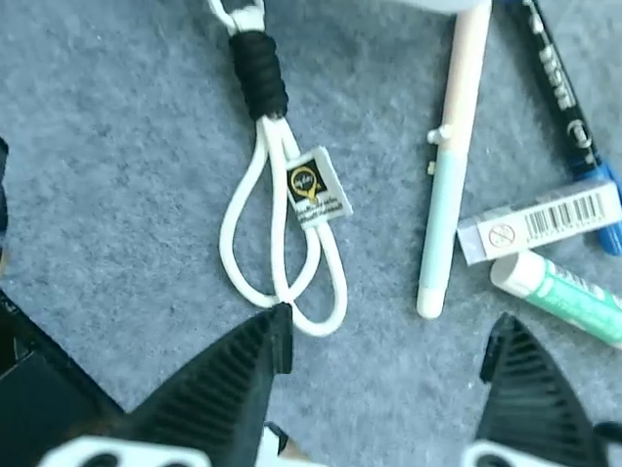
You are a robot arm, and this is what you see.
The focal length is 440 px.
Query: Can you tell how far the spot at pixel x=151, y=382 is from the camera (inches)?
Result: ~8.2 inches
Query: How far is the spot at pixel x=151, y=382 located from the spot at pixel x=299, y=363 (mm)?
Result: ~70 millimetres
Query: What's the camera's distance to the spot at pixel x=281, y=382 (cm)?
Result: ~20.7 centimetres
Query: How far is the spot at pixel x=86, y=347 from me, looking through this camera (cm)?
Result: ~20.4 centimetres
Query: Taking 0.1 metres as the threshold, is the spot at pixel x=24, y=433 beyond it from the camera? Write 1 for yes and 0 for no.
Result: 1
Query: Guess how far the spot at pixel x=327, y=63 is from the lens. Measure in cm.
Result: ~17.7 centimetres
